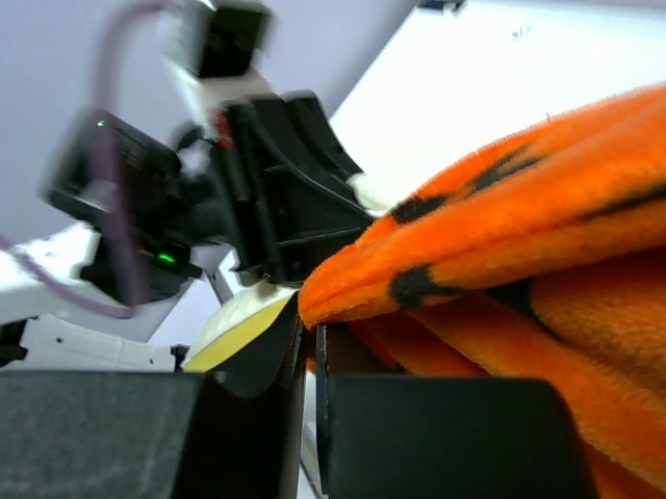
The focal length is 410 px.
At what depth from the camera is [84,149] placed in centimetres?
23.0

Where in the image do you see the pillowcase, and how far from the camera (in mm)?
(519, 238), 68 mm

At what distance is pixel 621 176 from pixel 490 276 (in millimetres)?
25

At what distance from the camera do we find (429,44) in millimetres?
729

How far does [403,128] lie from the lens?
2.252 feet

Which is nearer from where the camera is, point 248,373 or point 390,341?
point 248,373

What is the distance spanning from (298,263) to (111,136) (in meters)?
0.133

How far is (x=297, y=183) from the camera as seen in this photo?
0.216 m

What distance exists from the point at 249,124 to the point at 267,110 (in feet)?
0.039

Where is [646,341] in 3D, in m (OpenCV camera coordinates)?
(0.050, 0.014, 0.064)

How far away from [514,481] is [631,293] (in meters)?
0.052

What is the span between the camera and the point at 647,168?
55 mm

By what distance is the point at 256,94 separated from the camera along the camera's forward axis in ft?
0.772

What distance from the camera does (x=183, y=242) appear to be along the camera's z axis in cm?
30.4

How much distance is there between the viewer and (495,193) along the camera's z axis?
74 millimetres

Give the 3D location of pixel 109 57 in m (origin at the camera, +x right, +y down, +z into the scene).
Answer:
(-0.350, -0.310, 0.630)

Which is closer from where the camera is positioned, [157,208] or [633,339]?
[633,339]
